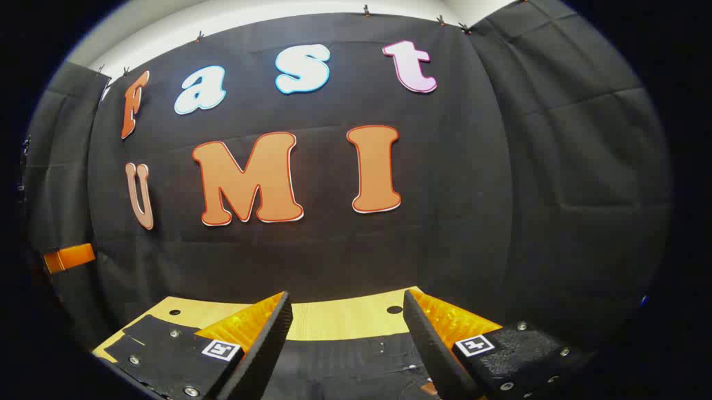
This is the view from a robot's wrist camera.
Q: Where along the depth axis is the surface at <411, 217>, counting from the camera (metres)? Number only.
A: 0.797
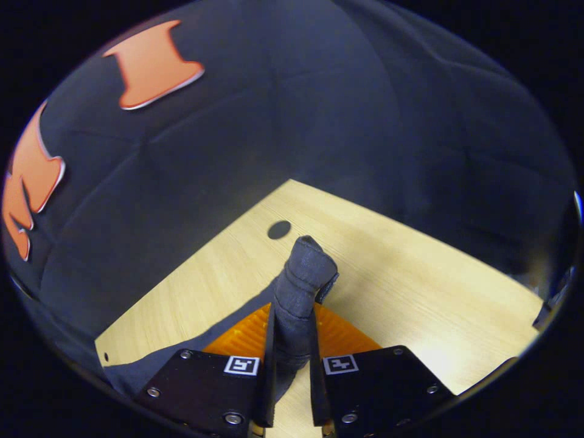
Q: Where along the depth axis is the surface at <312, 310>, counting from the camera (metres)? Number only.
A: 0.125
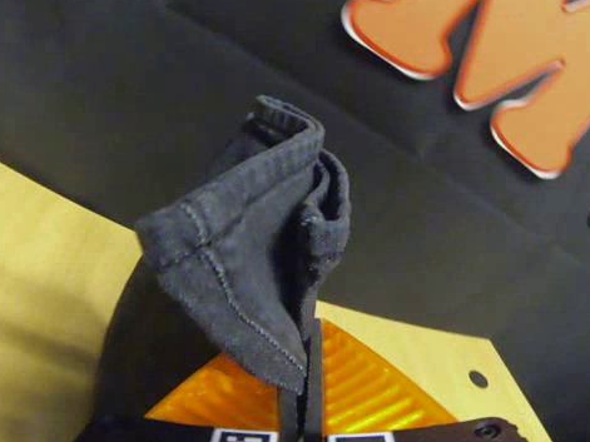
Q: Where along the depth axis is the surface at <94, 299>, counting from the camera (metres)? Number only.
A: 0.460
